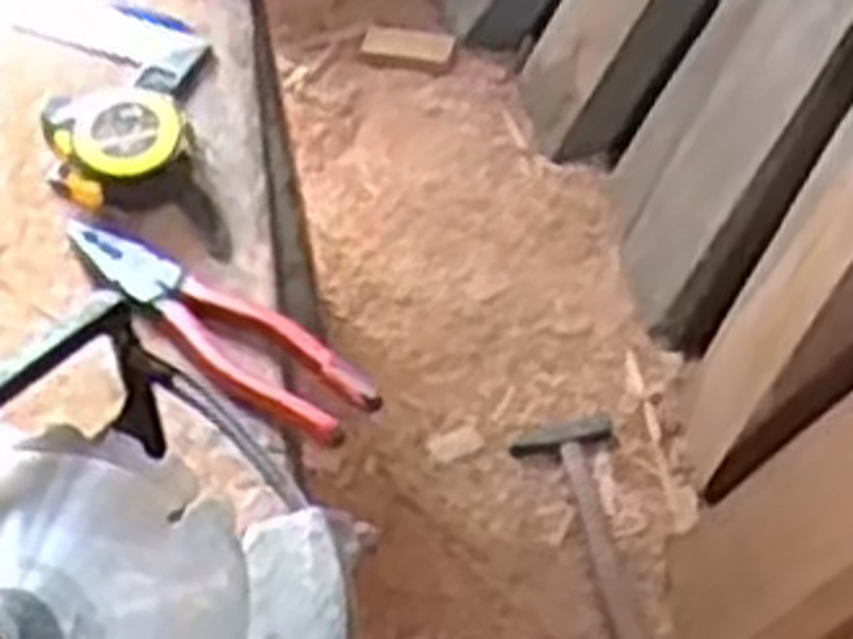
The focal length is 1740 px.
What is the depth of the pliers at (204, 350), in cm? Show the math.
Edge pixels: (67, 230), (376, 410)
Physical size across the view ~ 17.7 cm
Apparent size = sqrt((376 - 67)**2 + (410 - 230)**2) = 358 px
Depth = focal length * physical size / apparent size = 1740 * 17.7 / 358 = 86.0 cm
